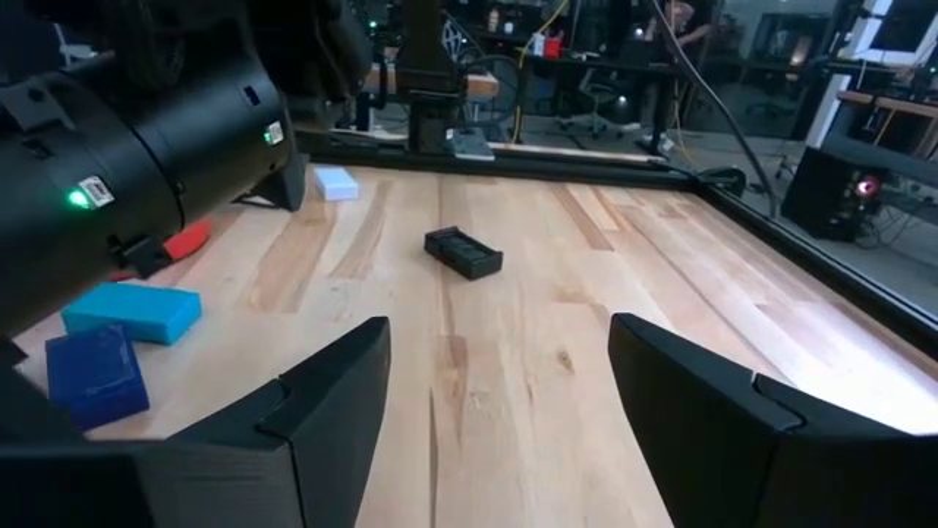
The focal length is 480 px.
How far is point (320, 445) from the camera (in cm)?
6.7
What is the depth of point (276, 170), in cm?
17.9
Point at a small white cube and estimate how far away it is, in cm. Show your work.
Location: (337, 185)
Endpoints: (315, 184), (356, 184)
Size in the image = 356 - 315 = 41 px
True size ≈ 4.2 cm
Distance from the camera = focal length × true size / size in the image = 480 × 4.2 / 41 = 49.2 cm
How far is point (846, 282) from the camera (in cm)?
41.5
